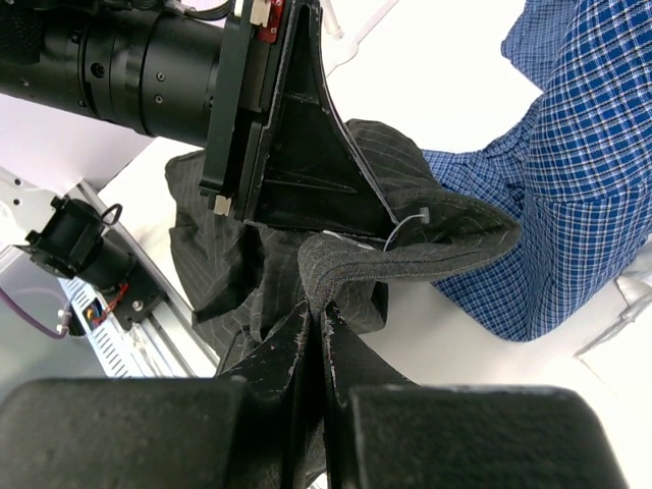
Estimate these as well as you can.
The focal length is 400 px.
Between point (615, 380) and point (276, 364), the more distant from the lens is point (615, 380).
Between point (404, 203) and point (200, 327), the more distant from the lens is point (200, 327).
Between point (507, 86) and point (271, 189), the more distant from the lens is point (507, 86).
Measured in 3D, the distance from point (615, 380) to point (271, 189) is two hundred ninety-nine millimetres.
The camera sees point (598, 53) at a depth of one hundred fifty-one millimetres.
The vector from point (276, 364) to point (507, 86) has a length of five hundred thirty-one millimetres.
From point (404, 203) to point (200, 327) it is two hundred ninety-seven millimetres.
